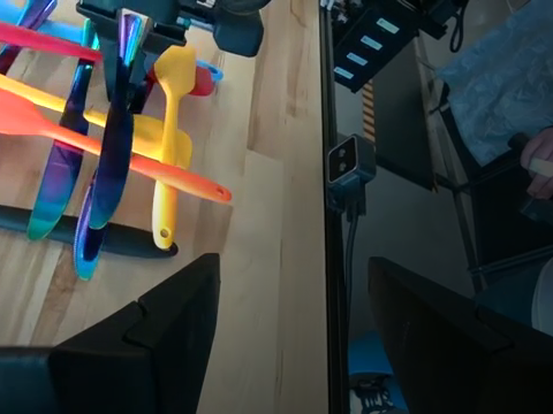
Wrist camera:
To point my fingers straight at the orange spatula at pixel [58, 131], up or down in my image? Up
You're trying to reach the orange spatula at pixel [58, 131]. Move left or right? Left
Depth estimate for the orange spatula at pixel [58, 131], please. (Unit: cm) Approx. 25.7 cm
